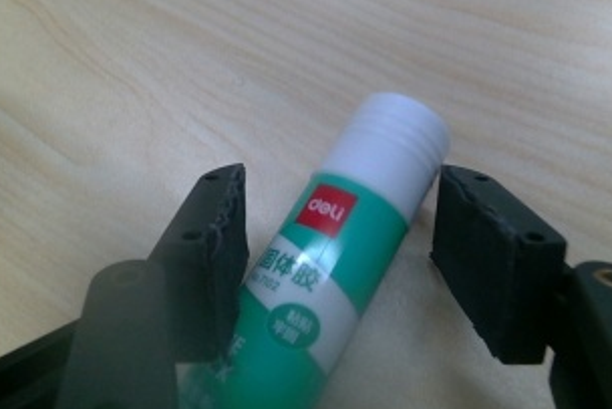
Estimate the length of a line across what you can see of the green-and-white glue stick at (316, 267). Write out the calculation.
Real size ≈ 2.1 cm
Edge pixels: (272, 240), (370, 301)
Size in the image = sqrt((370 - 272)^2 + (301 - 240)^2) = 115 px
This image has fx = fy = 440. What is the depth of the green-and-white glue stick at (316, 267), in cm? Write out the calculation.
Depth = focal length * real size / size in the image = 440 * 2.1 / 115 = 8.0 cm
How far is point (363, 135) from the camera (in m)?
0.092
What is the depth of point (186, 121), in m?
0.136
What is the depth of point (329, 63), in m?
0.145
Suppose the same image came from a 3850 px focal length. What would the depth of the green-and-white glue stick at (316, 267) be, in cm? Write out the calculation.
Depth = focal length * real size / size in the image = 3850 * 2.1 / 115 = 70.3 cm
